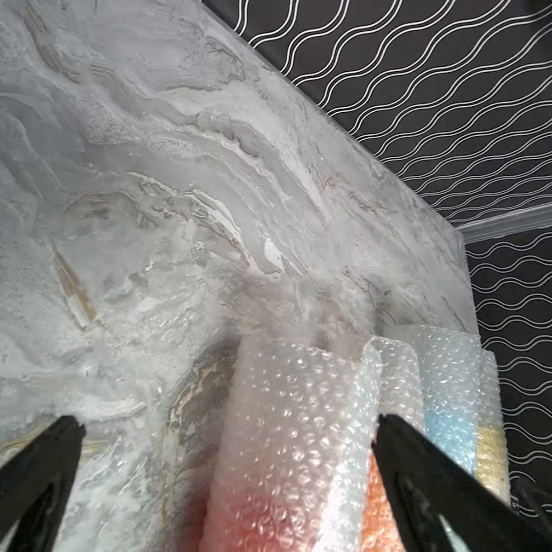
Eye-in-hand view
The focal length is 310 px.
- the red tube located at (x=278, y=431) ahead of fingertips along the tool axis (cm): 6.3
- TCP lateral offset to the red tube located at (x=278, y=431) (cm; positive means right): +2.8
